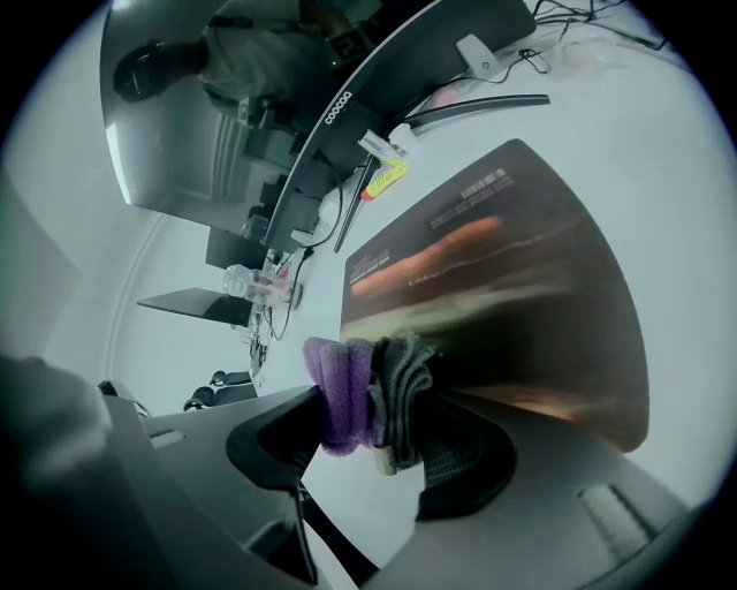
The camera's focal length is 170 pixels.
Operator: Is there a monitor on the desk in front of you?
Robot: Yes, there is a monitor on the desk.
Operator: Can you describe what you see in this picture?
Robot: My black gripper is holding bundled purple and grey fabric over a white desk with a dark patterned mat, a large monitor and some scattered small items.
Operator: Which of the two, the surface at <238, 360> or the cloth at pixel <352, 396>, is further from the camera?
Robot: The surface at <238, 360>, I'd say.
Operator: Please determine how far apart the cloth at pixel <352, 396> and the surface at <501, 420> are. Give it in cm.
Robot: My estimate is 6.5 centimeters.
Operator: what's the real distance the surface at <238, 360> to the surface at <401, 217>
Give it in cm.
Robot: They're about 240.7 centimeters apart.
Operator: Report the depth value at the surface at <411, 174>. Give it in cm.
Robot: That's 18.0 centimeters.
